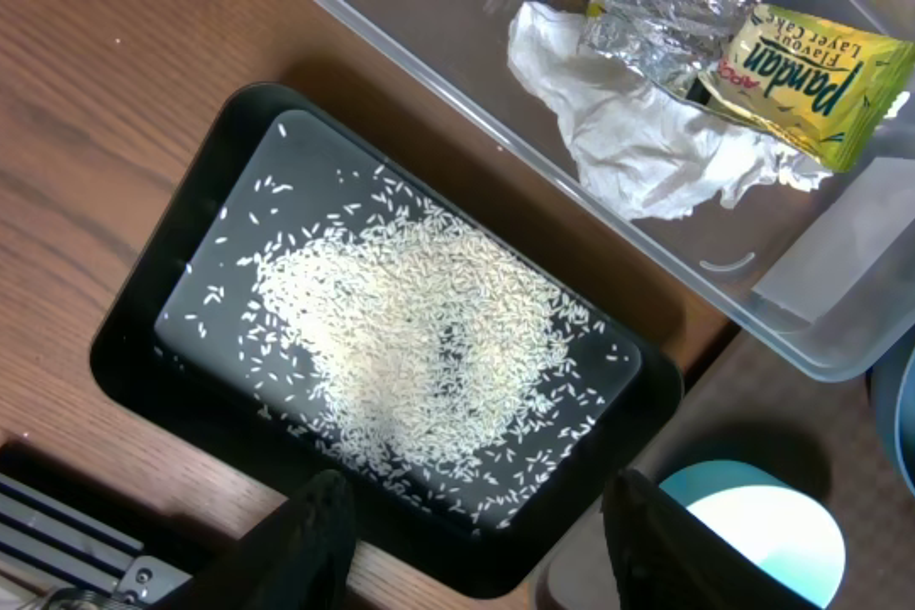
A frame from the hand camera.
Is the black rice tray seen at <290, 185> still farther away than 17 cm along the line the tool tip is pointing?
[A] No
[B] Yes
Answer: B
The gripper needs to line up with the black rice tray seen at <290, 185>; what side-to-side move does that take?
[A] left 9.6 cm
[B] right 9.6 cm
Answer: A
